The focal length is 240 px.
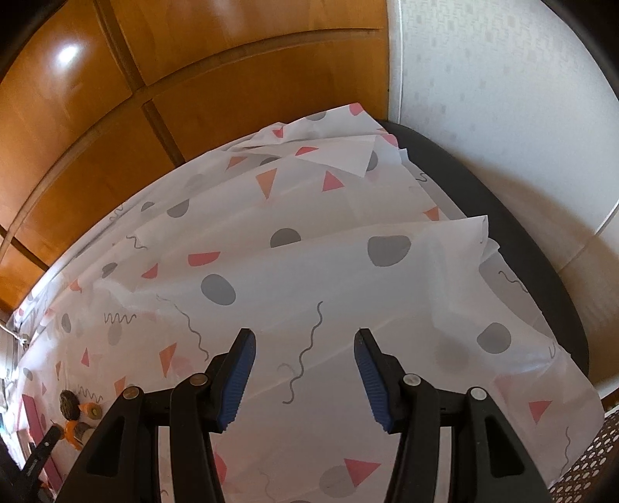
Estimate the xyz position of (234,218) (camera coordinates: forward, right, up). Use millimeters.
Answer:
(249, -76, 57)

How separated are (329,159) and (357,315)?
0.17m

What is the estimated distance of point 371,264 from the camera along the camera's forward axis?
0.16 m

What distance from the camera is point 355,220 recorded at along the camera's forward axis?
0.23m

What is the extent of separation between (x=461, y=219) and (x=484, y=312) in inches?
2.88

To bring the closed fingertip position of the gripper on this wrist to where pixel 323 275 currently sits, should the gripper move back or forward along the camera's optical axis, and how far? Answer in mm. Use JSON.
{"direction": "forward", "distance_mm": 41}

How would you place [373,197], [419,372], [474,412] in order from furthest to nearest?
[373,197] > [419,372] > [474,412]

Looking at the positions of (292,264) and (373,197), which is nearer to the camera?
(292,264)

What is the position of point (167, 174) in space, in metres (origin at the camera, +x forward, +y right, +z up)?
(0.301, -0.210, 0.147)

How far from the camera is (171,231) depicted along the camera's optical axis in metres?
0.24

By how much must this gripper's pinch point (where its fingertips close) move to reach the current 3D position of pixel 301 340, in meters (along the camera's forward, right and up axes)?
(0.053, -0.003, -0.019)

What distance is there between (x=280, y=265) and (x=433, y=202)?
0.19 meters

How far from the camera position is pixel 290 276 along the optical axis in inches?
6.87

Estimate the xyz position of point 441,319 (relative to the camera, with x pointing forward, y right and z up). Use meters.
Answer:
(0.158, 0.105, -0.038)

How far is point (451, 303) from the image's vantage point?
0.474 feet

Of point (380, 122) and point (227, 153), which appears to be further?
point (380, 122)

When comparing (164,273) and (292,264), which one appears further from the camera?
(164,273)

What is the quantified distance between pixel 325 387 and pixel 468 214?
0.791 ft

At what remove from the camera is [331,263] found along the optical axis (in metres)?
0.17

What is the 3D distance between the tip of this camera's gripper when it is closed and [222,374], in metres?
0.06

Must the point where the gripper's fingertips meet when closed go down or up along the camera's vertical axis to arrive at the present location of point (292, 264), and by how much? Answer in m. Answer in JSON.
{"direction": "up", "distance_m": 0.040}

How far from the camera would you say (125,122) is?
20.9 cm

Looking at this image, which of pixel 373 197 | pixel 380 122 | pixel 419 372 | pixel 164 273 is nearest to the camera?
pixel 419 372

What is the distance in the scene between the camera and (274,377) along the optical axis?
6.77 inches

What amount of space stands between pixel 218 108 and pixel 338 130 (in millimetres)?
173

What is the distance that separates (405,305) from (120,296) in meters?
0.31

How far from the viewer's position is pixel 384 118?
15.05 inches
